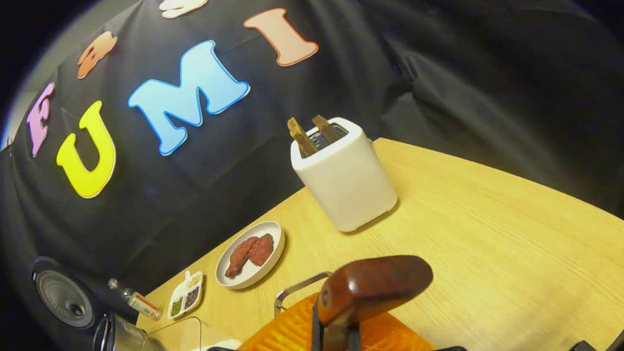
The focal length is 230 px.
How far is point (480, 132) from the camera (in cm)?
57.3
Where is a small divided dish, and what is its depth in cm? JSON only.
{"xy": [185, 294], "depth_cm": 47.0}
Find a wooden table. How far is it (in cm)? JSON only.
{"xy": [520, 250], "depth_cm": 19.0}
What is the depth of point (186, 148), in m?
0.615
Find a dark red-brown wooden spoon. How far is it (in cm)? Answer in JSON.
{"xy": [375, 285], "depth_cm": 6.9}
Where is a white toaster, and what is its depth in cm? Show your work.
Pixel: (346, 175)
Edge pixels: (310, 192), (376, 155)
Size in the image = sqrt((376 - 310)**2 + (192 - 155)**2) = 76 px
Real size ~ 11.1 cm
Distance = focal length * real size / size in the image = 230 * 11.1 / 76 = 33.6 cm
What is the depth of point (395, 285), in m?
0.070
